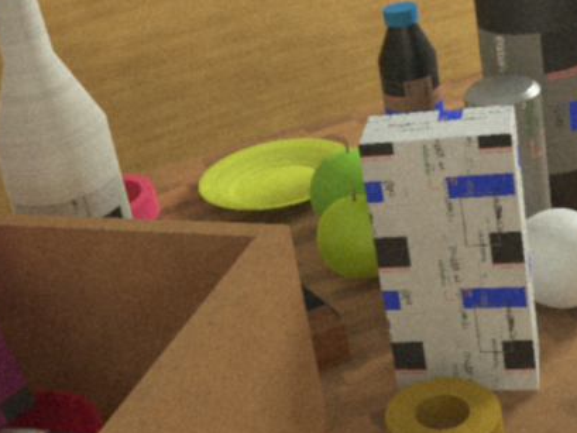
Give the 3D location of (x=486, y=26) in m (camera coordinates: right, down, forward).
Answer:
(0.149, -0.144, 0.800)

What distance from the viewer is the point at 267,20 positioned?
129.2 centimetres

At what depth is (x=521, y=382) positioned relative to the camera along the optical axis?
2.184 feet

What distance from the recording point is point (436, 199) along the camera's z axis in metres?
0.617

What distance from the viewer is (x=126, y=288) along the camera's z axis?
0.592 metres

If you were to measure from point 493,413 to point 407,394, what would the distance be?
2.14 inches

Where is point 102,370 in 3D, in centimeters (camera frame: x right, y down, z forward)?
(-11.1, 9.1, 63.3)

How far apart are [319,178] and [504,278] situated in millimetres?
254

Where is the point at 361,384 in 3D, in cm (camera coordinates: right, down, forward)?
(4.7, 10.9, 70.1)

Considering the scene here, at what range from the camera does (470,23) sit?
1.388 meters

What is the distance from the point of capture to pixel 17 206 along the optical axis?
2.235 ft

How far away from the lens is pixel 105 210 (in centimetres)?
68.6

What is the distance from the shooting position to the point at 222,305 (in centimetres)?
48.5

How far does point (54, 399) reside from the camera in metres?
0.609
